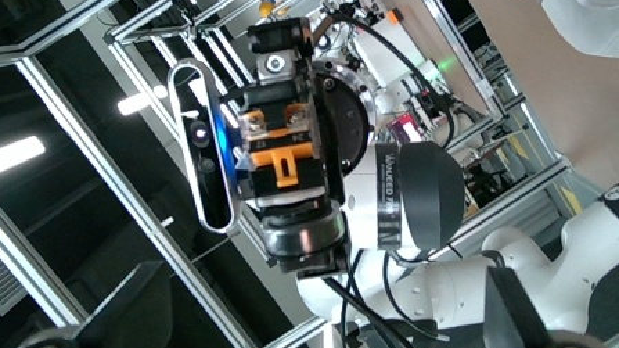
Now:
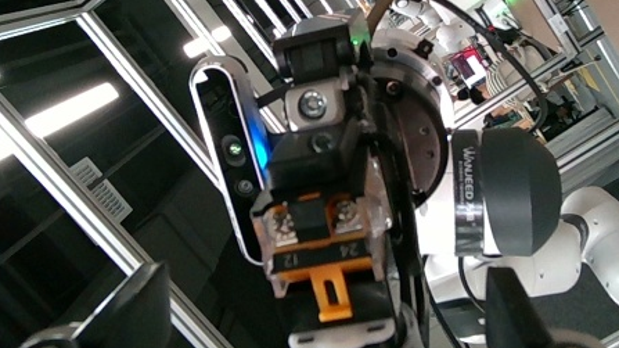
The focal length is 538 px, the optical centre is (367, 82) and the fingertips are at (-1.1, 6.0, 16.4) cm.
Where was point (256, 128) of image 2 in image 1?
[219, 119]
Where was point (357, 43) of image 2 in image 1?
[305, 33]
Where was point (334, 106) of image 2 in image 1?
[289, 65]
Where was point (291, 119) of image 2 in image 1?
[260, 72]
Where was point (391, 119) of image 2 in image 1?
[326, 98]
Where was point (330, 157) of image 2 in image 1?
[288, 84]
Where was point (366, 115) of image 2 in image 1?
[310, 79]
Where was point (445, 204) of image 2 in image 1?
[369, 201]
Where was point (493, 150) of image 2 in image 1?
[409, 157]
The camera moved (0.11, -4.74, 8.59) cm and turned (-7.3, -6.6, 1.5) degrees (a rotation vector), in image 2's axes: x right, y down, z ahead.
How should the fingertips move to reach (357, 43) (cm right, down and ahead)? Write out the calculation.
Match in image 1: (305, 33)
Lens distortion: small
With the camera's turn undone = (305, 33) rotated by (7.3, 6.6, -1.5) degrees = (365, -36)
Parallax in y = -36 - 43 = -79 px
Pixels from centre = -36 - 82 = -118 px
Depth = (focal length * move down - pixels from centre * move ahead) / parallax = (538 * (-4.74) - (-118) * 8.59) / (-79) = (-2550.12 - (-1013.62)) / (-79) = -1536.5 / (-79) = 19.4 cm
Right of the camera = (x - centre x) * depth / focal length = (357 - 367) * 19.4 / 538 = -0.4 cm
Down from the camera = (y - centre y) * depth / focal length = (43 - 82) * 19.4 / 538 = -1.4 cm
From the fingertips = (right, down, depth) - fingertips = (-0.4, -1.4, 19.4) - (-1.1, 6.0, 16.4) = (0.7, -7.4, 3.0) cm
Between the fingers? no
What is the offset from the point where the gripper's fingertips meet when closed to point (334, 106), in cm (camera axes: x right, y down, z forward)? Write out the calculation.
Match in image 1: (289, 65)
Lens distortion: small
With the camera's turn undone = (289, 65) rotated by (7.3, 6.6, -1.5) degrees = (350, -3)
Parallax in y = -3 - 106 = -109 px
Pixels from centre = -3 - 82 = -85 px
Depth = (focal length * move down - pixels from centre * move ahead) / parallax = (538 * (-4.74) - (-85) * 8.59) / (-109) = (-2550.12 - (-730.15)) / (-109) = -1819.97 / (-109) = 16.7 cm
Right of the camera = (x - centre x) * depth / focal length = (334 - 367) * 16.7 / 538 = -1.0 cm
Down from the camera = (y - centre y) * depth / focal length = (106 - 82) * 16.7 / 538 = 0.7 cm
From the fingertips = (right, down, depth) - fingertips = (-1.0, 0.7, 16.7) - (-1.1, 6.0, 16.4) = (0.1, -5.3, 0.3) cm
Between the fingers? no
